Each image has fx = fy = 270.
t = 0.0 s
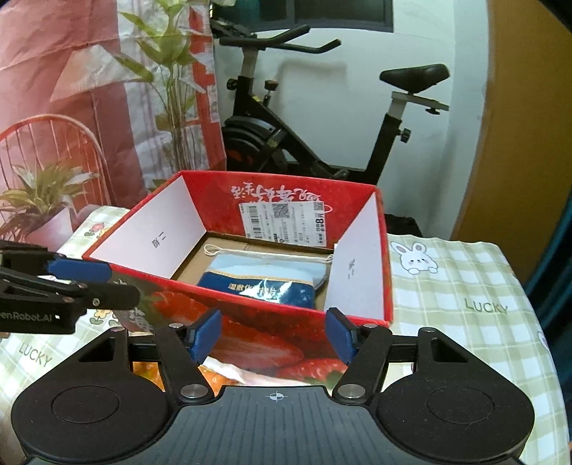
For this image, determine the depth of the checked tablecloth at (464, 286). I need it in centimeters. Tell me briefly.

About 34.4 centimetres.

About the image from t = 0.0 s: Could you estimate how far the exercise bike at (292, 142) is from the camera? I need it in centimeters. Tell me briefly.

98.5 centimetres or so.

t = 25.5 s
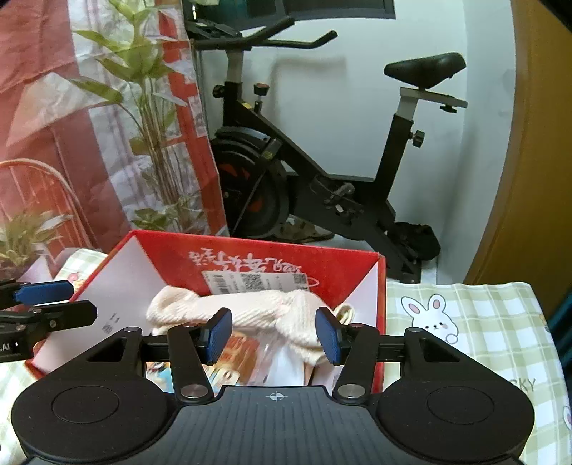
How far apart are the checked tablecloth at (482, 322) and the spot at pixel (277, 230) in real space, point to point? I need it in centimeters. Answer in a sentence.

My estimate is 90.6 centimetres.

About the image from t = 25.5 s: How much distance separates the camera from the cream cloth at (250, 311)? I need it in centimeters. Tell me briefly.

Estimated at 25.2 centimetres.

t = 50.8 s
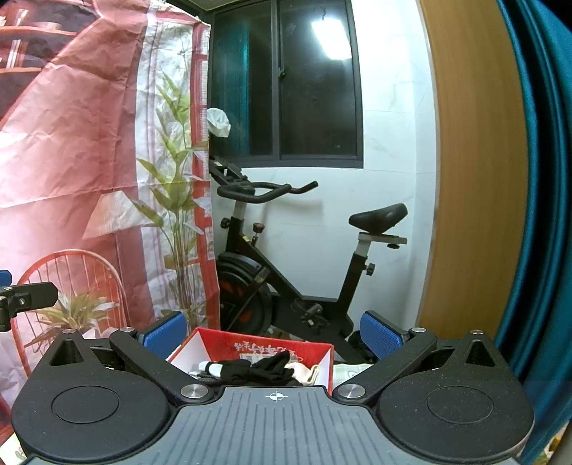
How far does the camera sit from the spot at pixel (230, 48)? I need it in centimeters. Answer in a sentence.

The camera is 147.3 centimetres from the spot at pixel (230, 48).

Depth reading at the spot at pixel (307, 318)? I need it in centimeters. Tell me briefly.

Estimated at 100.3 centimetres.

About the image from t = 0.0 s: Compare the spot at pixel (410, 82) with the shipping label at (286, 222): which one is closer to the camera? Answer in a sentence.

It looks like the shipping label at (286, 222) is nearer.

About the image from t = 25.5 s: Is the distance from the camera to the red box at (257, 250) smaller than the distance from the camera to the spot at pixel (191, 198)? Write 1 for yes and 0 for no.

1

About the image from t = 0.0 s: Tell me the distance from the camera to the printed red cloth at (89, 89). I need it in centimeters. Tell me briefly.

Close to 44.7 centimetres.

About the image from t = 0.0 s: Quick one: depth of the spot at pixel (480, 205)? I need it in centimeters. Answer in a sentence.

The depth is 50.1 centimetres.

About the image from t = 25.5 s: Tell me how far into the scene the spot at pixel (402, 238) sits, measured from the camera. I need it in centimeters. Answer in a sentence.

I'd say 103.2 centimetres.

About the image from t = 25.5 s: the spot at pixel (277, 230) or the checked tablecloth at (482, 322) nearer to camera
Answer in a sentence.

It's the checked tablecloth at (482, 322).

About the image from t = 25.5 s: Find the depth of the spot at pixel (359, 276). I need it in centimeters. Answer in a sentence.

I'd estimate 25.1 centimetres.

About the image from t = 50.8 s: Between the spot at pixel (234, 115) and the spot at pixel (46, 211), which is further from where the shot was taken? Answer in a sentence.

The spot at pixel (234, 115) is the more distant one.

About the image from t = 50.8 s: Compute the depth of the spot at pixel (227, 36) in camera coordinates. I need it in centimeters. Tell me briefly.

145.2 centimetres or so.

